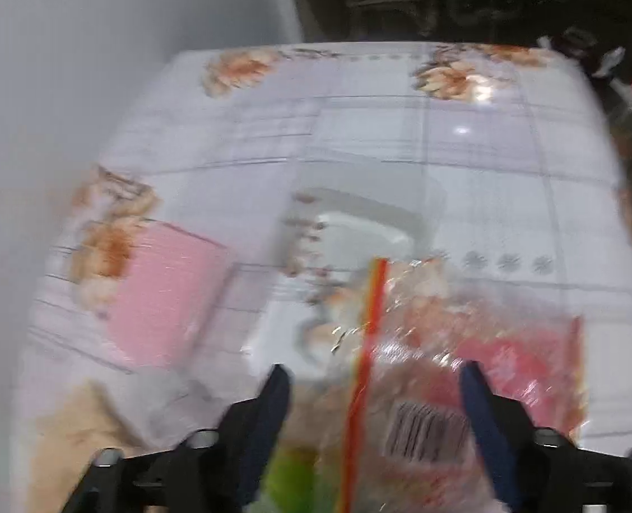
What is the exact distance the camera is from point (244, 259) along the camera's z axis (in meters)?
0.235

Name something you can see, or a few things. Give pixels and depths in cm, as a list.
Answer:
- pink cloth [166, 300]: 23.7 cm

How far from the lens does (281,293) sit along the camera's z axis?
216 mm

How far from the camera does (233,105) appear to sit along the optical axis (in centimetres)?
33.4

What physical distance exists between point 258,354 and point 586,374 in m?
0.196

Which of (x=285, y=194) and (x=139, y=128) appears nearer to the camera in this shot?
(x=285, y=194)

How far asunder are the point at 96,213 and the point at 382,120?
0.294 meters

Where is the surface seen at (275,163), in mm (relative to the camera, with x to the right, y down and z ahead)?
(-34, -75, 272)

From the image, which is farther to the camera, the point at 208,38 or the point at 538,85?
the point at 208,38

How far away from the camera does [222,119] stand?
32.5cm

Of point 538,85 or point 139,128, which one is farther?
point 139,128

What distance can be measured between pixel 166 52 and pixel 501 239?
1.871 ft

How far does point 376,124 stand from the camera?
0.269m

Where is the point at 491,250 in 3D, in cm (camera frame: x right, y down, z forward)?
(10.7, -0.5, 19.4)

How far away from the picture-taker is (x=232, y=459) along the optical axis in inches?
2.76

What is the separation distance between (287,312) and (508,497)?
0.545ft

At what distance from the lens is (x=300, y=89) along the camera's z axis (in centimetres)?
31.9

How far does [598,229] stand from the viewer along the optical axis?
0.588ft
